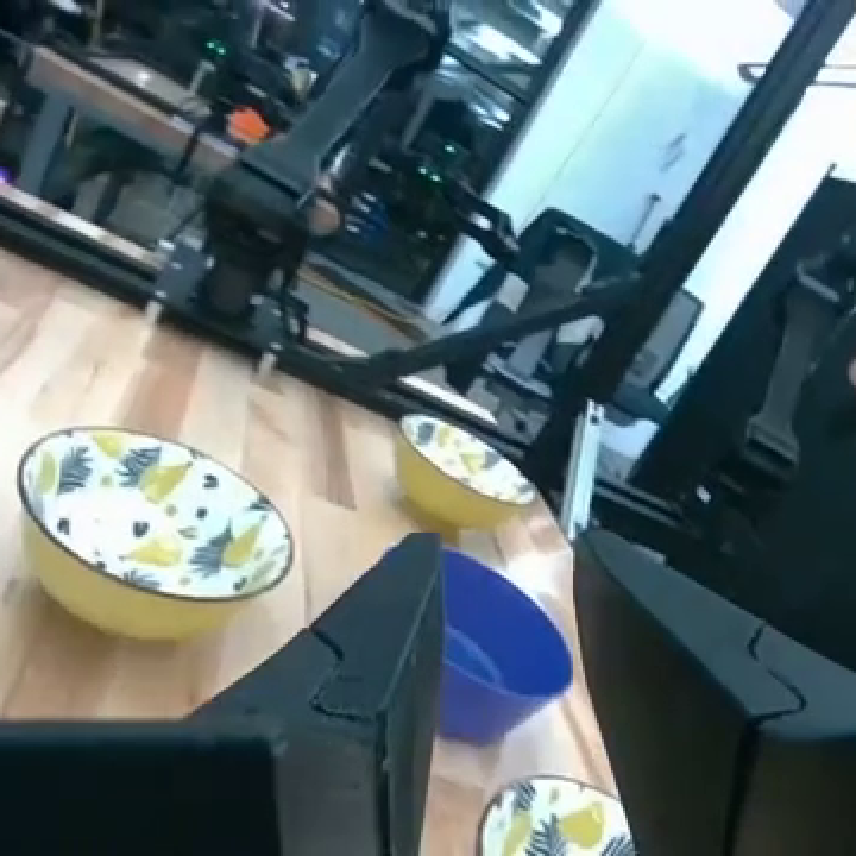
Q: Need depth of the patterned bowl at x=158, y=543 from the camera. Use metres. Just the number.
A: 0.390
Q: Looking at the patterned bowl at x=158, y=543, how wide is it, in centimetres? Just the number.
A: 11.9
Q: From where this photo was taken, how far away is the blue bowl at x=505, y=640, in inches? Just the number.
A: 18.6
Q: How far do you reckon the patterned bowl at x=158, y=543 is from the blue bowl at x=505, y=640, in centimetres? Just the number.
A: 21.2
